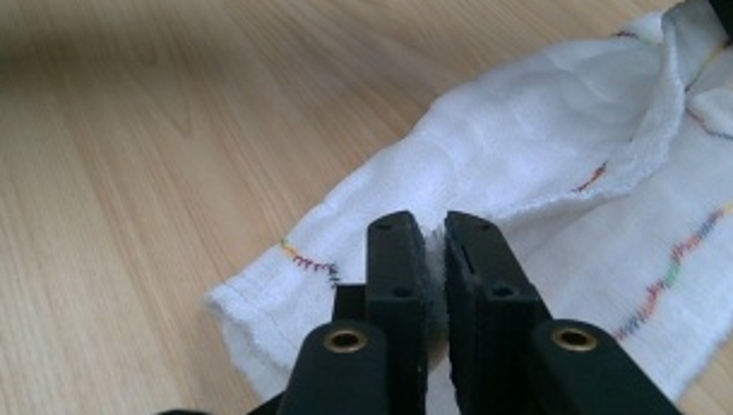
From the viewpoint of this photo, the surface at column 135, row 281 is 18.7 centimeters away.
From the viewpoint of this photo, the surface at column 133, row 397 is 16.5 centimeters away.
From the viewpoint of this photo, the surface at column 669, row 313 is 19.9 centimeters away.
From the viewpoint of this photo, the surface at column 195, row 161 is 22.1 centimeters away.
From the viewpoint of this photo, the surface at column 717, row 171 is 24.9 centimeters away.
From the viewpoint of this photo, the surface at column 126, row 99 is 23.9 centimeters away.
